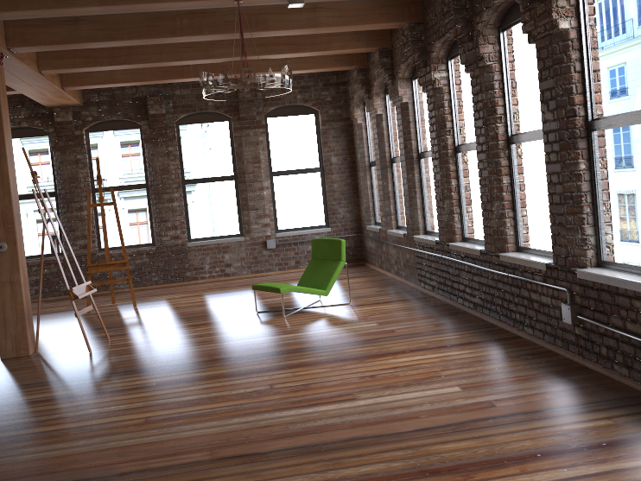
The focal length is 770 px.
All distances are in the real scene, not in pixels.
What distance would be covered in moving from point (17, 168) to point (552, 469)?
1096cm

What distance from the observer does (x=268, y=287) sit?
882 centimetres

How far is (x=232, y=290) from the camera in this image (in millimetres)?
11472

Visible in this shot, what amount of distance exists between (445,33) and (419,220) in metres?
2.85

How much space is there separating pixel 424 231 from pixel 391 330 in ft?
8.87

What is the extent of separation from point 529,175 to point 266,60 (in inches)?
95.8

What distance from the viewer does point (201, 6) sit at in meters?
6.70

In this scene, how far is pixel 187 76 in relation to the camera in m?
10.8

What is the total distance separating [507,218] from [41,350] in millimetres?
4995

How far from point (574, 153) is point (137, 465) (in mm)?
3579

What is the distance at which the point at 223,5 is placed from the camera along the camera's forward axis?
22.1ft

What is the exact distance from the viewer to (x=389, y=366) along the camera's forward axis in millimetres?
6001

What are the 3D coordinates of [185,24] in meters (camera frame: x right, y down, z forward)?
(-1.40, -2.24, 7.91)

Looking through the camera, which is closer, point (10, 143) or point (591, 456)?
point (591, 456)

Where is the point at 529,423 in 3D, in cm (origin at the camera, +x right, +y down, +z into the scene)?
(120, 104, 438)

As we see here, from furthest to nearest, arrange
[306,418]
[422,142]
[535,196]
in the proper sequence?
[422,142], [535,196], [306,418]

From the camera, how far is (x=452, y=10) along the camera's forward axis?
6.84 metres

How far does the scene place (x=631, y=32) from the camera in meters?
4.78

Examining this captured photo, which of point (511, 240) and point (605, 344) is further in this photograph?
point (511, 240)

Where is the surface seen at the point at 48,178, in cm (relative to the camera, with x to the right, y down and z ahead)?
(-446, -102, 1263)

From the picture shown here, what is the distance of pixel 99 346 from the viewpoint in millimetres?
8036

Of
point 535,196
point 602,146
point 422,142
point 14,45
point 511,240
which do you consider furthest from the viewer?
point 422,142

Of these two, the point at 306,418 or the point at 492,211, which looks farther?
the point at 492,211
